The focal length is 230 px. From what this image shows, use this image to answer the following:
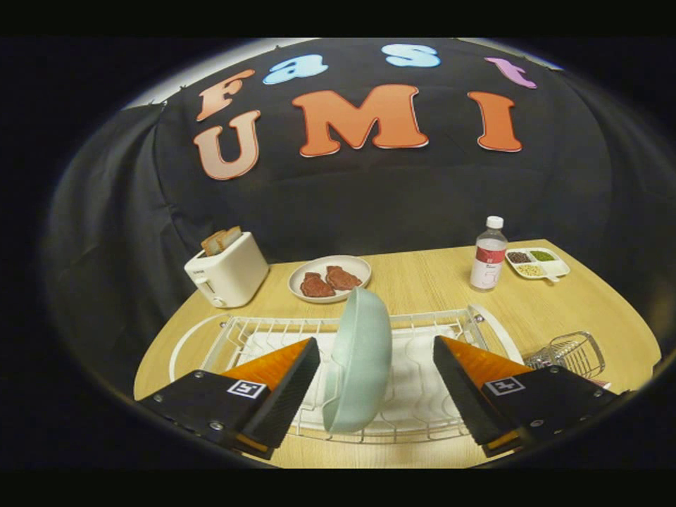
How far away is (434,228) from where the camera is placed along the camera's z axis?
598mm

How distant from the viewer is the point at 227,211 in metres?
0.69

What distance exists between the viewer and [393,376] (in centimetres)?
27.3

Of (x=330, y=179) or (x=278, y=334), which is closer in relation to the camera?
(x=278, y=334)

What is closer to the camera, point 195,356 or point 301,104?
point 195,356

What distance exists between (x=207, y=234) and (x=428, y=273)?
0.76 m

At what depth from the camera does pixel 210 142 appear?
1.880 feet

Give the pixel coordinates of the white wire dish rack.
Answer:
[419, 401]

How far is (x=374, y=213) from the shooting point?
0.61 metres

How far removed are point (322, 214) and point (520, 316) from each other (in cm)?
55.9

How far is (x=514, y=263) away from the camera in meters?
0.43

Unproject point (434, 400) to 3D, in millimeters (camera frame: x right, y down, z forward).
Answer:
(118, 218, 220)

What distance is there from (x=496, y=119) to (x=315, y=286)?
2.253 ft

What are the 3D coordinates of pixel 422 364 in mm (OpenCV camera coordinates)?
(119, 185, 281)

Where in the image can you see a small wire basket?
(570, 351)

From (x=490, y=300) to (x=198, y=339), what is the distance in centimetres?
63.2

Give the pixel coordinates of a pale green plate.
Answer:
(357,360)

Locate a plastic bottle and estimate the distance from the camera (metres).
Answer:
(489, 255), 0.350 metres

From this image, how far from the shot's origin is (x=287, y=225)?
2.215 feet

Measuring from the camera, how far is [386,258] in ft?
1.98

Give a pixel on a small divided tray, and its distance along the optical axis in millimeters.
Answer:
(536,263), 409 millimeters

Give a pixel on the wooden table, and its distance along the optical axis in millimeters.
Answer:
(419, 282), 480 millimeters

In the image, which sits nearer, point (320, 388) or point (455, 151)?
point (320, 388)
